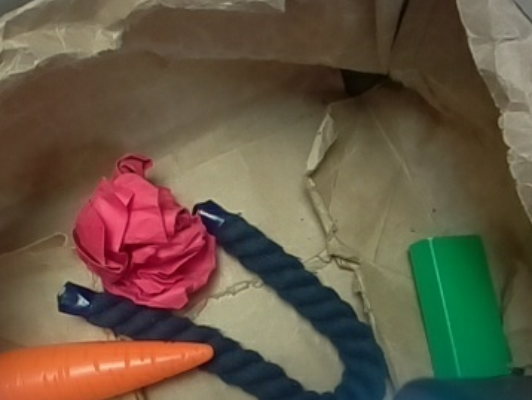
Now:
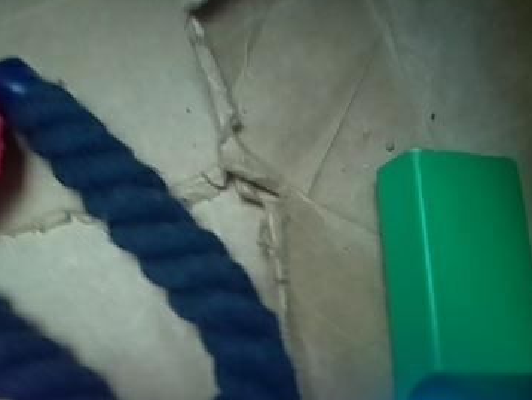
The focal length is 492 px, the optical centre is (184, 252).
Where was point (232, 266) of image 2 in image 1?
[344, 304]
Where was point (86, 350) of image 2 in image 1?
[267, 355]
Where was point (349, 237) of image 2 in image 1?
[398, 281]
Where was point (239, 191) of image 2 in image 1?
[338, 263]
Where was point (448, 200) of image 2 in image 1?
[448, 261]
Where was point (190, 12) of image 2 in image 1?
[308, 175]
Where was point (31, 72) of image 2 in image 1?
[221, 208]
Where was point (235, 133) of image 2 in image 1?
[334, 234]
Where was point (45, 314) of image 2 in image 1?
[243, 339]
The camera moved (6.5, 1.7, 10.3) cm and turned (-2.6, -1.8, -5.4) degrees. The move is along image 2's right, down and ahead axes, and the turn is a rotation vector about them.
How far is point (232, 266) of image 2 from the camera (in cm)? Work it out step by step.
Match in image 1: (344, 304)
Lens distortion: small
Corrected for the turn = (344, 304) rotated by (2.6, 1.8, 5.4) degrees = (356, 298)
Disparity in x = 356 − 232 = 124 px
Pixels from centre = 356 − 184 = 172 px
Depth = (focal length × move right − pixels from centre × move ahead) ÷ disparity = (492 × 6.5 − 172 × 10.3) ÷ 124 = (3198 − 1771.6) ÷ 124 = 1426.4 ÷ 124 = 11.5 cm
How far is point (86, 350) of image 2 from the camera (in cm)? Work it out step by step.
Match in image 1: (267, 355)
Lens distortion: small
Corrected for the turn = (267, 355) rotated by (2.6, 1.8, 5.4) degrees = (273, 340)
Disparity in x = 273 − 86 = 187 px
Pixels from centre = 273 − 184 = 89 px
Depth = (focal length × move right − pixels from centre × move ahead) ÷ disparity = (492 × 6.5 − 89 × 10.3) ÷ 187 = (3198 − 916.7) ÷ 187 = 2281.3 ÷ 187 = 12.2 cm
